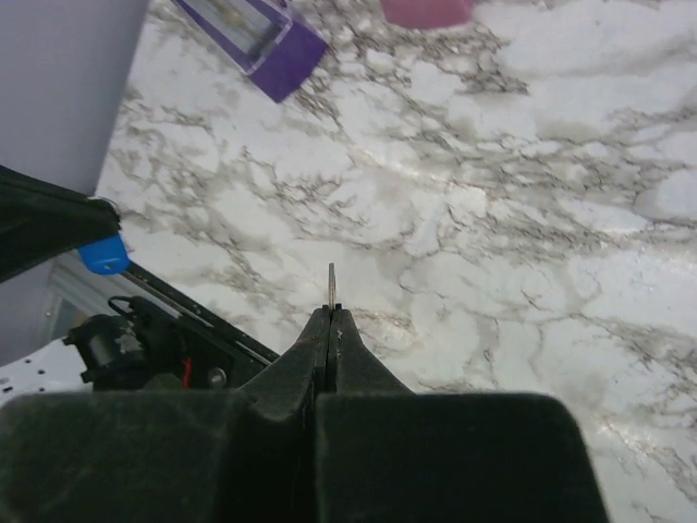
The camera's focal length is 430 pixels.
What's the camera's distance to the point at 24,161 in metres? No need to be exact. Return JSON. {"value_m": 0.60}
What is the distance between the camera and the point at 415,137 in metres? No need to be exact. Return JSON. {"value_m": 0.46}
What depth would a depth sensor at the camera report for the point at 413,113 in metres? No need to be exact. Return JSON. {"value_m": 0.46}
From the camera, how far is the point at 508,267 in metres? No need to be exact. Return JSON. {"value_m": 0.43}
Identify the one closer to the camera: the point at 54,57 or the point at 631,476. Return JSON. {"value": "point at 631,476"}
